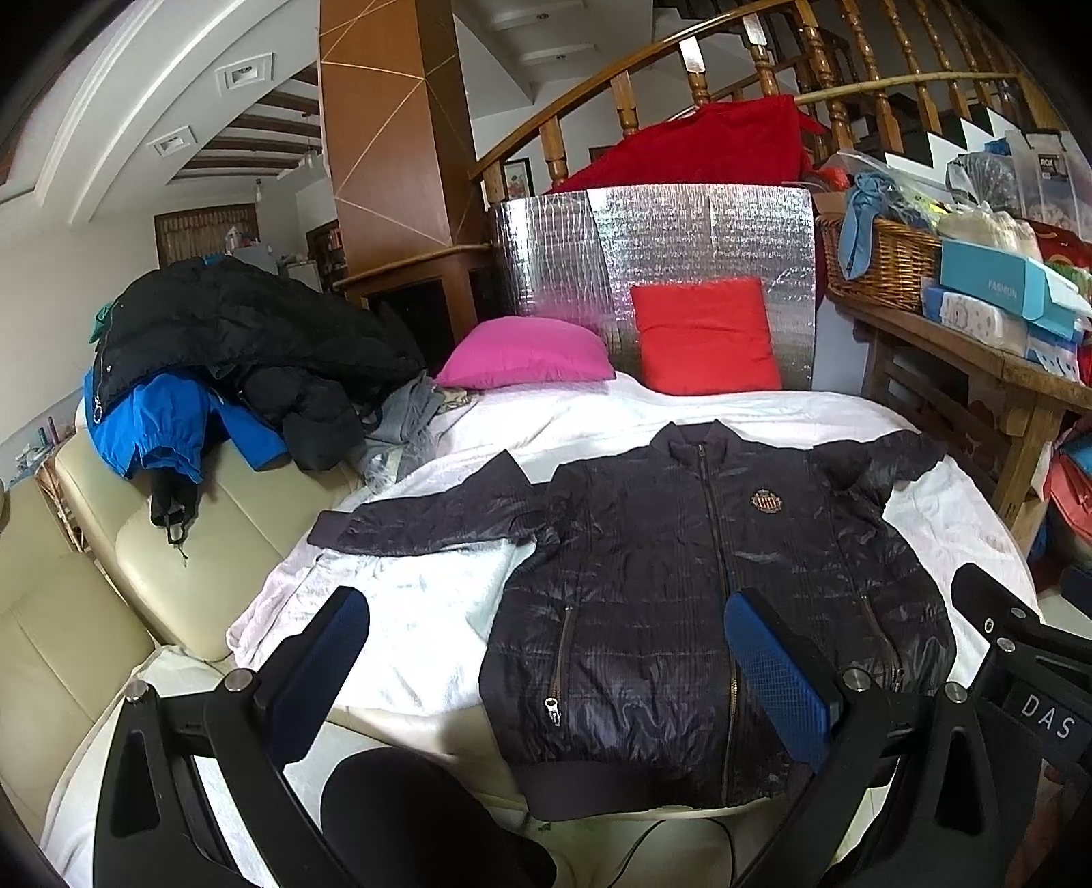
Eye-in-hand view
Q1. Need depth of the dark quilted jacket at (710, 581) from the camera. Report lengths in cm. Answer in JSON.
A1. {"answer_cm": 45.8}

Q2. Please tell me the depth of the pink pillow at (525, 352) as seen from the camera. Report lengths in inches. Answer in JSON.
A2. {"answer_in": 36.5}

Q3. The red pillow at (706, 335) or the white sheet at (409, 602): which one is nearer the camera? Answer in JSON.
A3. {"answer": "white sheet"}

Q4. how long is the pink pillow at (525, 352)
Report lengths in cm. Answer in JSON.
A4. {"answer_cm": 38.0}

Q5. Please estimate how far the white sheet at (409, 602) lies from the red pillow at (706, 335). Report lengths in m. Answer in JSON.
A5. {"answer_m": 1.056}

